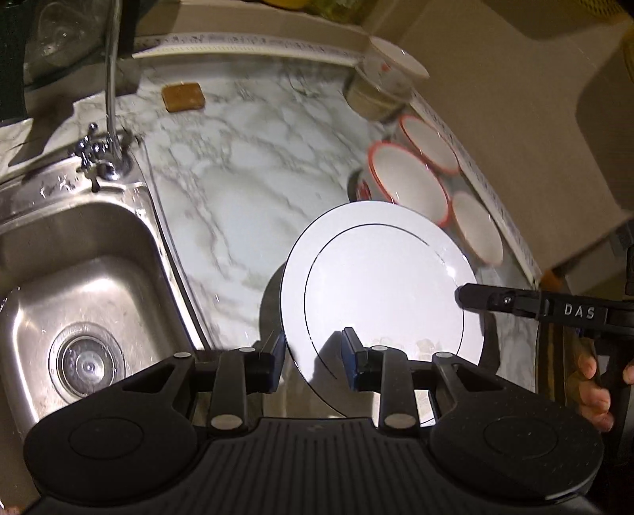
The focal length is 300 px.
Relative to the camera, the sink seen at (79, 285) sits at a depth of 30 cm.
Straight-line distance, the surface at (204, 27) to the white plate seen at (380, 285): 37 cm.
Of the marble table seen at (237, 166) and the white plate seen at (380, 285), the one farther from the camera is the marble table.
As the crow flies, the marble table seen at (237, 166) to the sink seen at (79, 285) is 26 cm.
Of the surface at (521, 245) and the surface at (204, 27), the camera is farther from the surface at (521, 245).
